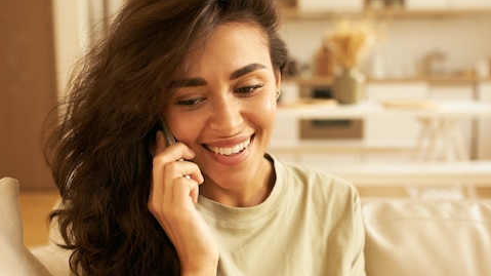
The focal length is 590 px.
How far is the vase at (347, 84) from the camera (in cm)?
396.3
